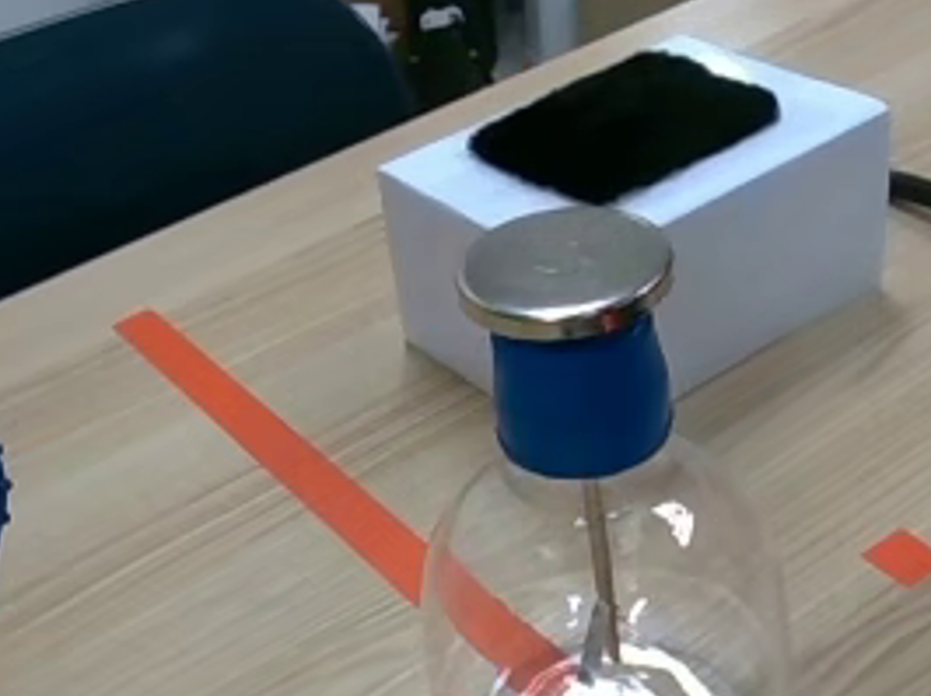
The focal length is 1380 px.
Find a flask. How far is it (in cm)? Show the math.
Pixel: (607, 638)
Edges: (428, 558), (742, 503)
Span in the image = √((742 - 428)² + (558 - 503)²) = 319 px
Actual span ≈ 7.8 cm
Distance = focal length · actual span / span in the image = 1380 · 7.8 / 319 = 33.7 cm
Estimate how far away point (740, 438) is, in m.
0.484
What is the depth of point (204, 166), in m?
0.712
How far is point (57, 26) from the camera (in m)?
0.700
